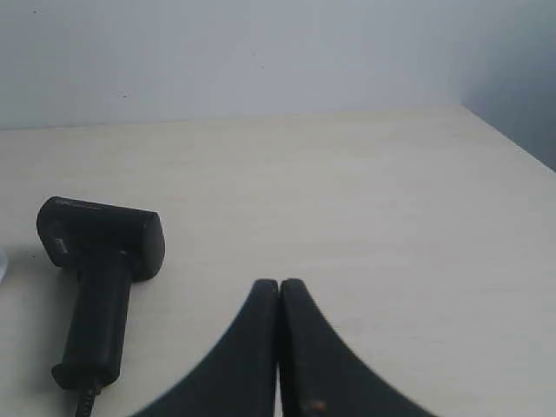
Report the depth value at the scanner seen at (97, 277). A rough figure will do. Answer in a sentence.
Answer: It's 33 centimeters away.
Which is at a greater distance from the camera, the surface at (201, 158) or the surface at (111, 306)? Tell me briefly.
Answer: The surface at (201, 158).
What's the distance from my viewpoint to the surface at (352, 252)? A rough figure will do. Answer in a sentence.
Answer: It's about 41 centimeters away.
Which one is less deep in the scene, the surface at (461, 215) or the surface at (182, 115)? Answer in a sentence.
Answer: The surface at (461, 215) sits closer.
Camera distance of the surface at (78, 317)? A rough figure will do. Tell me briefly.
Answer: Depth: 30 centimeters.
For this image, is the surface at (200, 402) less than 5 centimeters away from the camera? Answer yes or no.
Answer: no
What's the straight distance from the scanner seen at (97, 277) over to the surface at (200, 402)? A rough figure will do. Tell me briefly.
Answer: About 29 centimeters apart.
